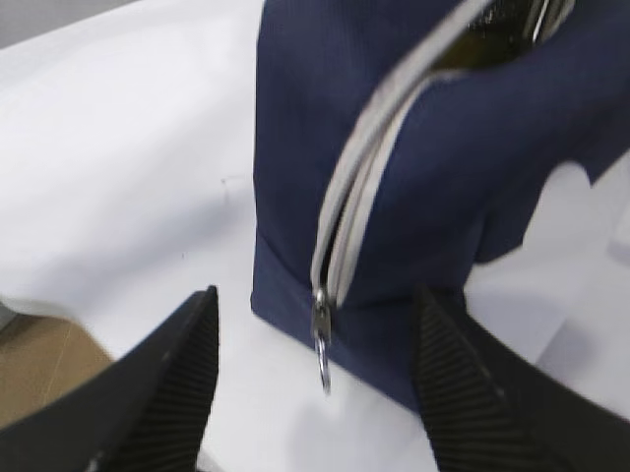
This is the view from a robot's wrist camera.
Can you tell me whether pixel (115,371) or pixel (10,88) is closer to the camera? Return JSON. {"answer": "pixel (115,371)"}
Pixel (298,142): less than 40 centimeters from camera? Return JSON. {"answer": true}
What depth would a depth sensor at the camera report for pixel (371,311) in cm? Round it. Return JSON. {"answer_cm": 18}
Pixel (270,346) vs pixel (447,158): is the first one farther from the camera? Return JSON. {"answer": true}
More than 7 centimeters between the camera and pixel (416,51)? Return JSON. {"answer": true}
